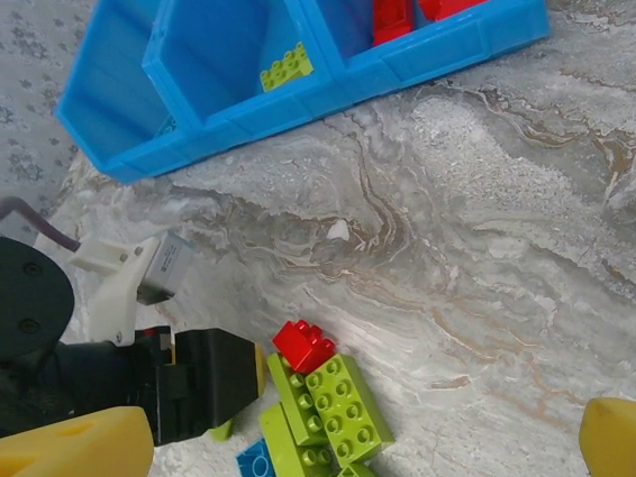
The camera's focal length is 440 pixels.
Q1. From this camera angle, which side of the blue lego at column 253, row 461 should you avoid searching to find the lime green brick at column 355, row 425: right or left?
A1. left

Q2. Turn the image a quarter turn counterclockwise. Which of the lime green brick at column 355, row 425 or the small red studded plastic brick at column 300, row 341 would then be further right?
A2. the lime green brick

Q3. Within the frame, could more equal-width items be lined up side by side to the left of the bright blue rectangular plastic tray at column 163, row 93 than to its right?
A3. no

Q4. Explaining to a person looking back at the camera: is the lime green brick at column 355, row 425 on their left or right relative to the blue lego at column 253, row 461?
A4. left

